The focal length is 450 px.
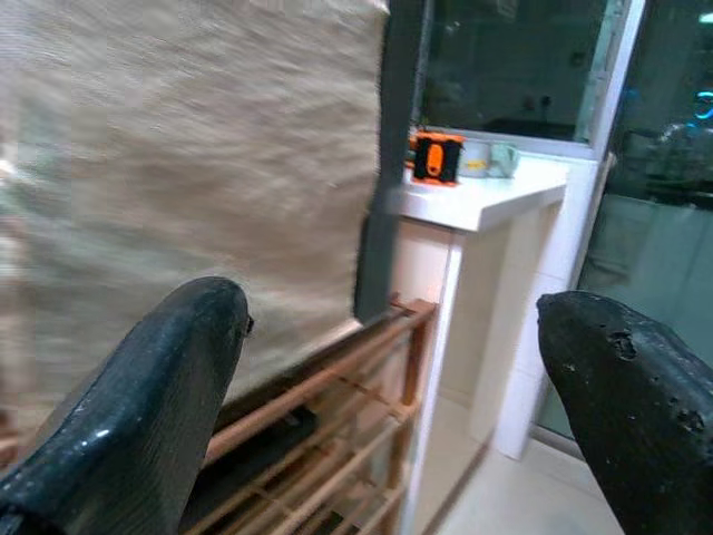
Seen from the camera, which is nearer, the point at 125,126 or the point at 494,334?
the point at 125,126

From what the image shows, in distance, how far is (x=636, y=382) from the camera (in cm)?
6.8

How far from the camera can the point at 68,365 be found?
10.63 inches

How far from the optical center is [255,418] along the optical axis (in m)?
0.400

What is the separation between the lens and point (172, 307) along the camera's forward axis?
7.4 cm

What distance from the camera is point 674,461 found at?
0.062 metres

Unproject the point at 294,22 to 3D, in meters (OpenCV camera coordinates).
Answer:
(-0.047, -0.179, 0.333)

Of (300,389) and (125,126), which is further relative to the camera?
(300,389)

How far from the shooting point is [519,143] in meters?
0.984

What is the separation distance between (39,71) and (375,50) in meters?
0.285

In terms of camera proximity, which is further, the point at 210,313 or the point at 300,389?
the point at 300,389

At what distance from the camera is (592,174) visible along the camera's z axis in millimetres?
937

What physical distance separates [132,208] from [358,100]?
22.9 centimetres

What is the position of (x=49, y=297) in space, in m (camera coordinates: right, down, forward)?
(-0.176, 0.020, 0.254)

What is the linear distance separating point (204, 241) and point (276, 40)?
0.154 metres

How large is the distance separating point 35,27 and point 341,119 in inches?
9.09

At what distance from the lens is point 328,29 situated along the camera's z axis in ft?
1.188
